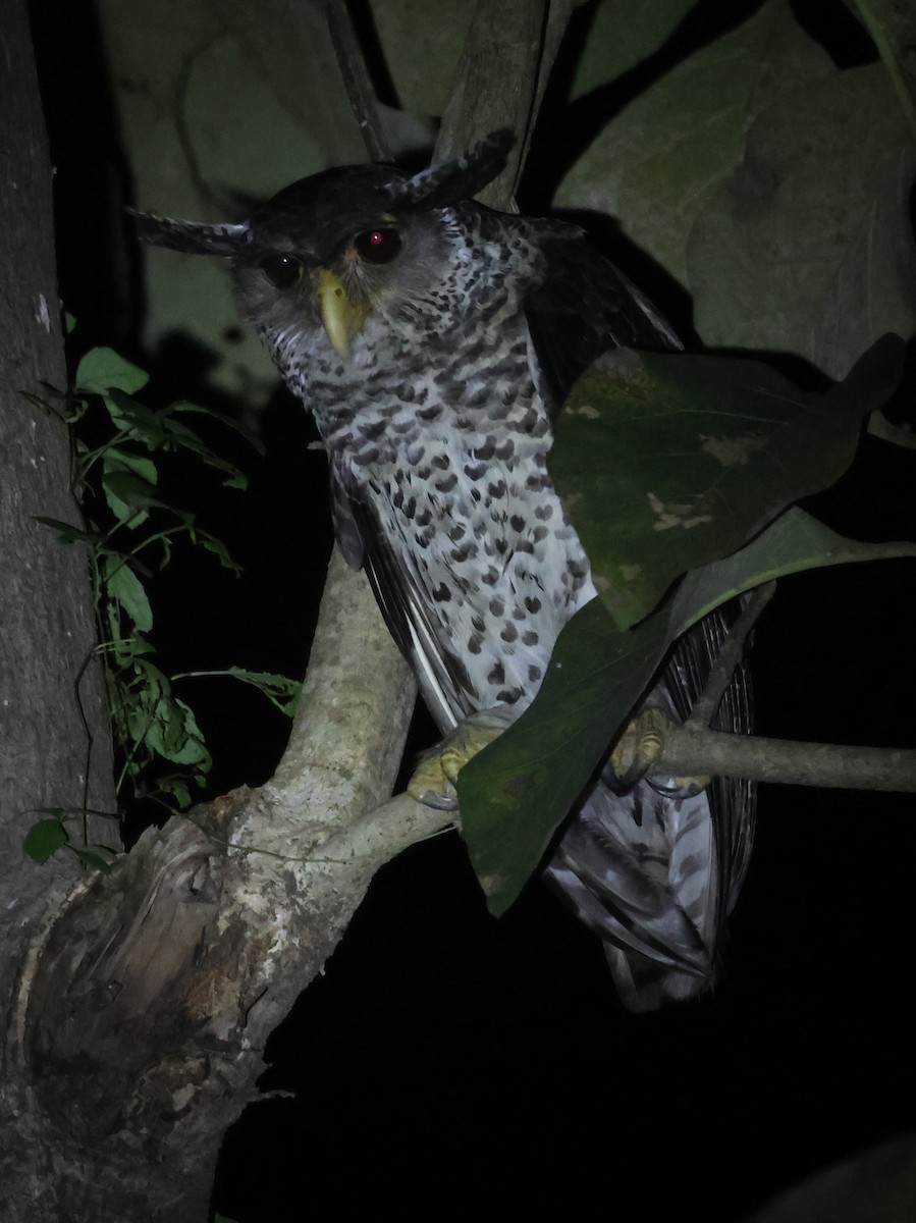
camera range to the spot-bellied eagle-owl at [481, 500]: 108.4cm.
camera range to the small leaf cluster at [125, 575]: 97.3cm.
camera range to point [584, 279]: 109.1cm.
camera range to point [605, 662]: 79.3cm.
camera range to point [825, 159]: 105.2cm.
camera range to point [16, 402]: 89.8cm.
